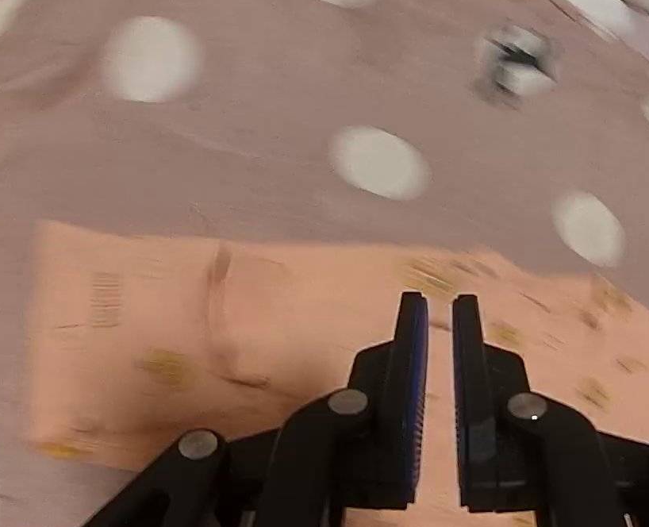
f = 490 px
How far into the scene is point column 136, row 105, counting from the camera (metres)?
0.324 m

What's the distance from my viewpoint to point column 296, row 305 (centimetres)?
29.1 cm

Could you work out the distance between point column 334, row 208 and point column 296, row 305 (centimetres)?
8.4 cm

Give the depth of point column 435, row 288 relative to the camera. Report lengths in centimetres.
32.0 cm

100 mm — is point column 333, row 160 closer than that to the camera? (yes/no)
no

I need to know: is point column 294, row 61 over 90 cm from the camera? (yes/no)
no

